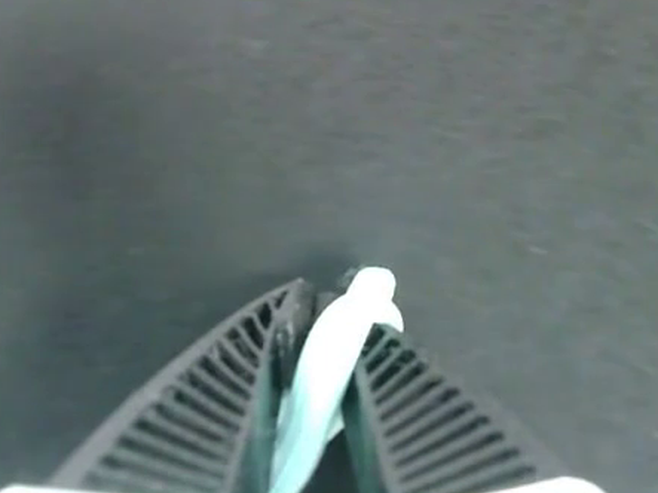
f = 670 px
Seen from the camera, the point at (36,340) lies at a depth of 0.149 m.
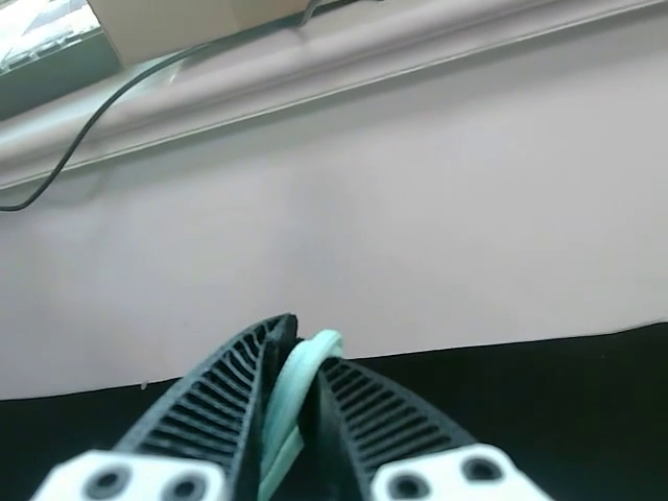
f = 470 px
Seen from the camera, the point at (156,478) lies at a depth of 0.072 m.
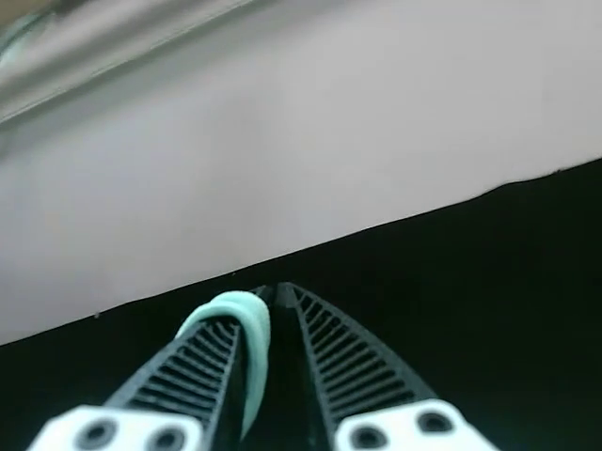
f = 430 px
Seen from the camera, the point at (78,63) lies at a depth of 0.260 m.
